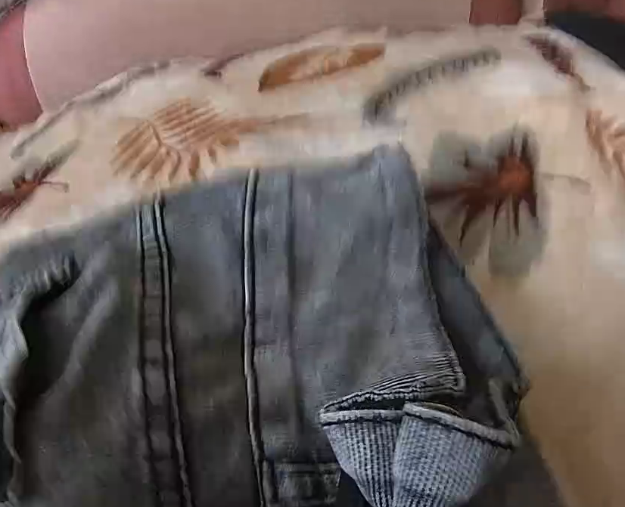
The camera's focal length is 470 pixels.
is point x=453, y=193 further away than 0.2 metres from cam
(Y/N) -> Y
